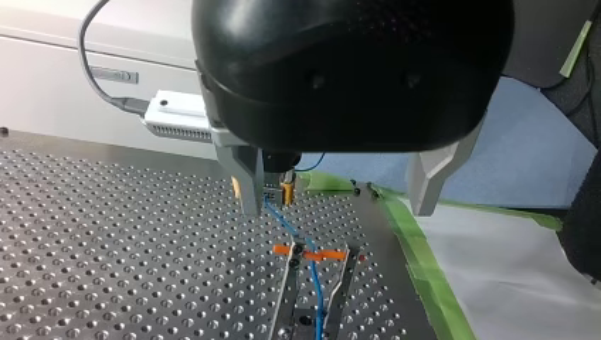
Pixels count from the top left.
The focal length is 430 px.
Depth check: which is nearer the camera, point (x=382, y=303) or point (x=129, y=301)?
point (x=129, y=301)
Depth check: which is nearer the camera, point (x=99, y=210) or point (x=159, y=17)?
point (x=99, y=210)
Depth check: which is nearer the camera, point (x=193, y=104) or point (x=279, y=30)?
point (x=279, y=30)
Please verify whether the lens is less than 40 cm from point (x=450, y=258).
nope
What's the length of the vector from point (x=279, y=30) to point (x=193, y=104), in cm?
25.8 cm
In the actual world, point (x=99, y=210) is how far from point (x=450, y=258), in cm?
41.1 cm
